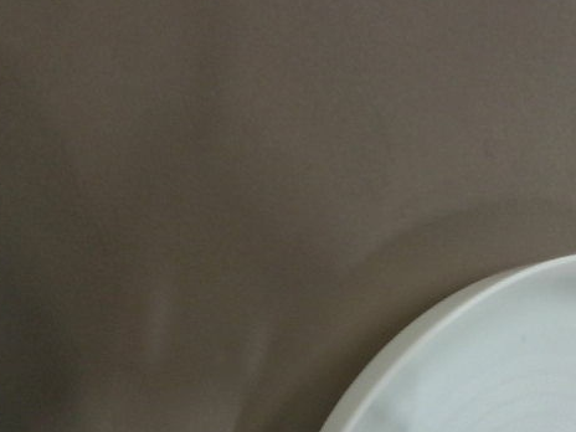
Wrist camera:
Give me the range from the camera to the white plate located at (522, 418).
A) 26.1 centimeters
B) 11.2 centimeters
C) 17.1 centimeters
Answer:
C
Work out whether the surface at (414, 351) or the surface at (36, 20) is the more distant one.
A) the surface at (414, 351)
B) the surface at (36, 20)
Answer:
A
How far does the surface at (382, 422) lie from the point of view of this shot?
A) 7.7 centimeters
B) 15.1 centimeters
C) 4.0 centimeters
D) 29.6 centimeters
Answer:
B
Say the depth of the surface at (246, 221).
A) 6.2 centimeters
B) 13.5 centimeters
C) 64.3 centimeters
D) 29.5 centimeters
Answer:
B
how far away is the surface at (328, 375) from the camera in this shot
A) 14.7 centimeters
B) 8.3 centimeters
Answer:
A
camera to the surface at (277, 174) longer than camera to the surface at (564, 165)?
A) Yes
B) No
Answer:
B
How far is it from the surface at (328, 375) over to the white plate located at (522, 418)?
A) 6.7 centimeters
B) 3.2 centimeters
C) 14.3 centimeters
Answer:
A
